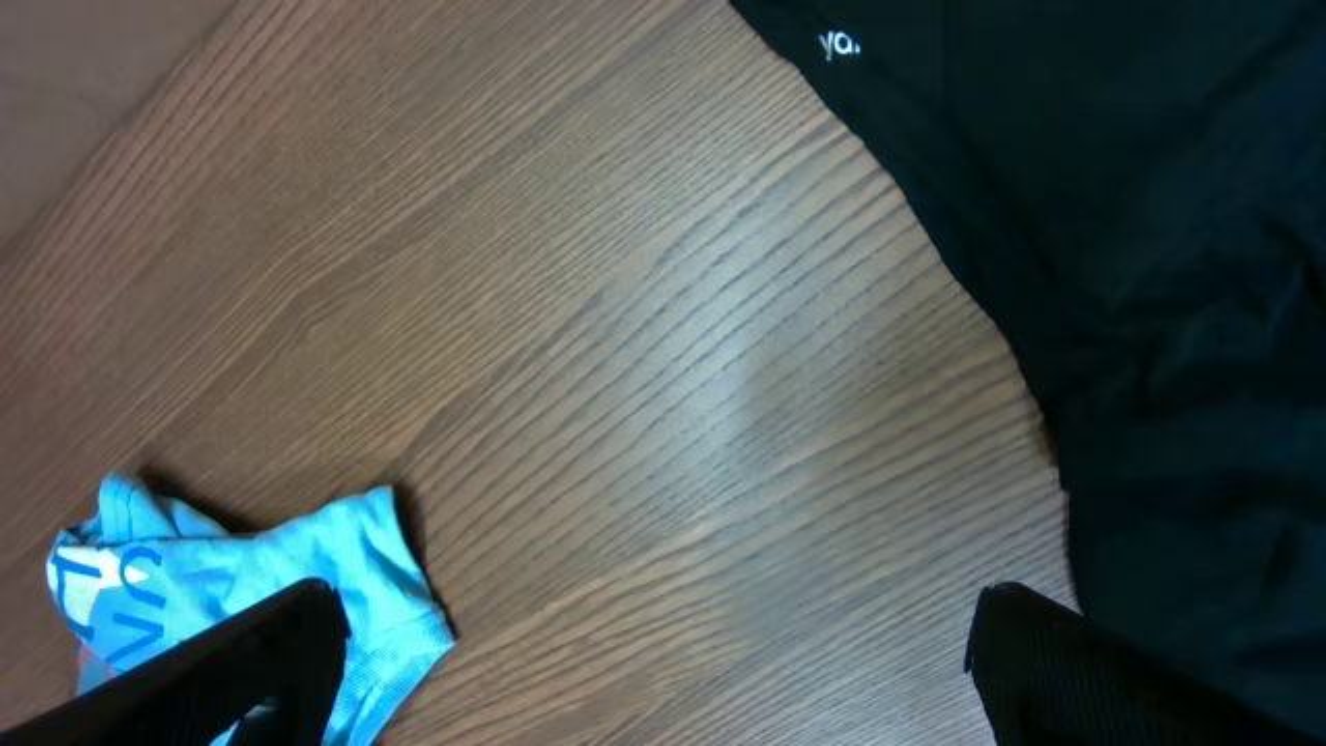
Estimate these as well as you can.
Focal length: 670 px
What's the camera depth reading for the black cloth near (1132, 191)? 25.8 cm
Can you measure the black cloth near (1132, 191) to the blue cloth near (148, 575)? 53.3 cm
